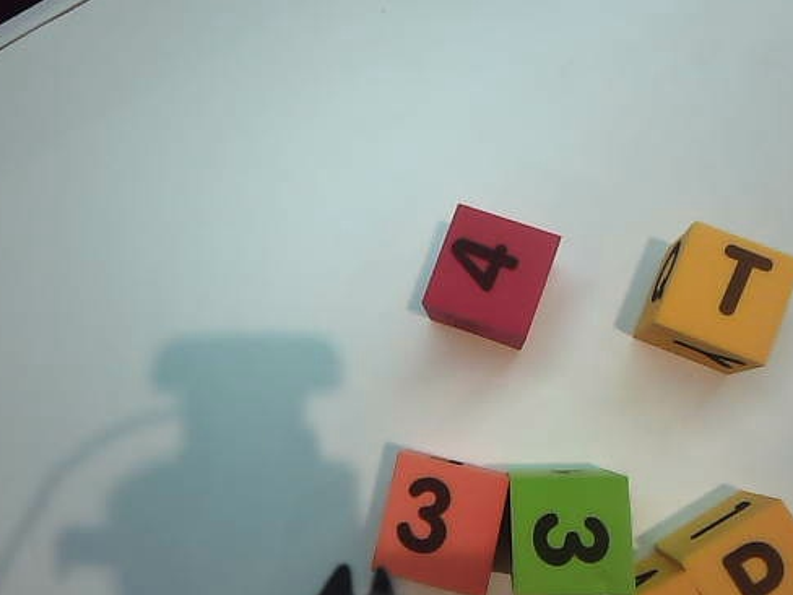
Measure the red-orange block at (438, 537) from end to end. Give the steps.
True size: about 5.1 cm
Opposite edges: (428, 582), (456, 462)
Size in pixels = sqrt((456 - 428)^2 + (582 - 462)^2) = 123 px
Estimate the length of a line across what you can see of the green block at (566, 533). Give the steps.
True size: about 5.0 cm
Opposite edges: (512, 533), (631, 533)
Size in pixels = 631 - 512 = 119 px
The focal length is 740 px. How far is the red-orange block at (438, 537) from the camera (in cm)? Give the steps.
Depth = focal length * true size / size in pixels = 740 * 5.1 / 123 = 30.7 cm
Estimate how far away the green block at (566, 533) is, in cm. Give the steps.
Depth = focal length * true size / size in pixels = 740 * 5.0 / 119 = 31.1 cm
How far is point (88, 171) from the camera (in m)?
0.41
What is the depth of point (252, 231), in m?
0.40
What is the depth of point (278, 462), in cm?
37.8
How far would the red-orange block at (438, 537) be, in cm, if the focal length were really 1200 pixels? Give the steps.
Depth = focal length * true size / size in pixels = 1200 * 5.1 / 123 = 49.8 cm
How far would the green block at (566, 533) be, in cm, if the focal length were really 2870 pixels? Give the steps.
Depth = focal length * true size / size in pixels = 2870 * 5.0 / 119 = 120.6 cm
